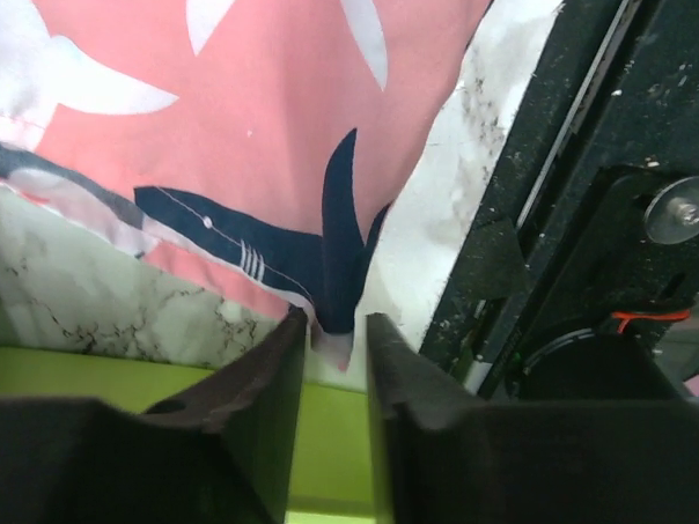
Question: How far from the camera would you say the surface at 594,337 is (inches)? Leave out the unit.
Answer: 8.2

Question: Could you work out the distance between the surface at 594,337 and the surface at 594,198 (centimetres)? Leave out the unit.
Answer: 6.9

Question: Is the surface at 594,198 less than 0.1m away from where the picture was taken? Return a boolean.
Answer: false

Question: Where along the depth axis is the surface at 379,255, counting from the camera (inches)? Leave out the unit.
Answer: 7.3

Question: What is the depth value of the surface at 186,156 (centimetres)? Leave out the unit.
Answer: 15.9

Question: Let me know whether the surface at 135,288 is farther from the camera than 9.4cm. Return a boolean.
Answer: true

